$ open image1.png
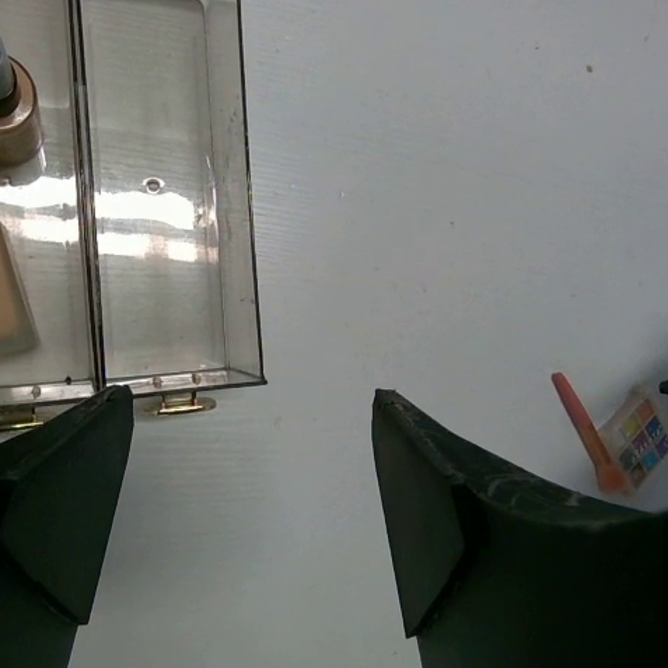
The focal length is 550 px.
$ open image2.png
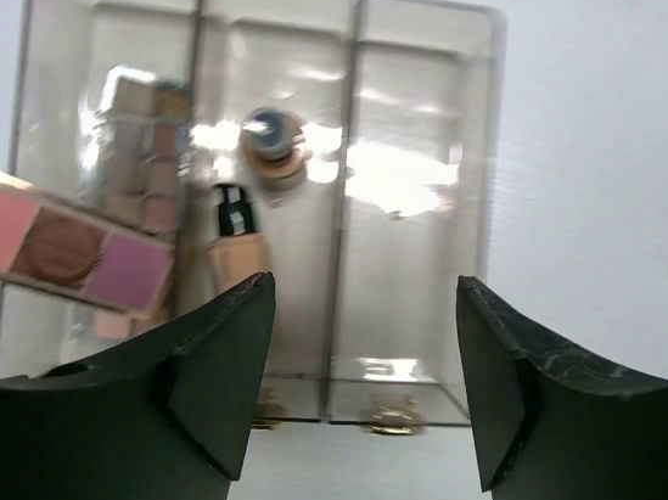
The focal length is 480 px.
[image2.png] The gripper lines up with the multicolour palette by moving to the left.
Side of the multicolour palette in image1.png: right.
